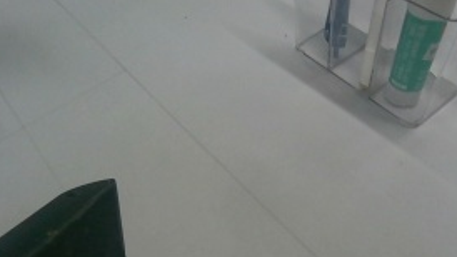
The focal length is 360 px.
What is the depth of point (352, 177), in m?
0.238
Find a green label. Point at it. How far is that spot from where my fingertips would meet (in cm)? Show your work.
Where the fingertips would meet: at (296, 190), depth ~ 11.2 cm
Green label: at (422, 32), depth ~ 20.1 cm
Ahead = object depth - fingertip depth = 20.1 - 11.2 = 8.9 cm
Right of the fingertips ~ 7.8 cm
Down from the fingertips ~ -8.3 cm
Straight-line distance = sqrt(ahead**2 + right**2 + down**2) = sqrt(8.9**2 + 7.8**2 + (-8.3)**2) = 14.5 cm
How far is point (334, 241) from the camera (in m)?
0.214
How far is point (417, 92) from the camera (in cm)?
23.4
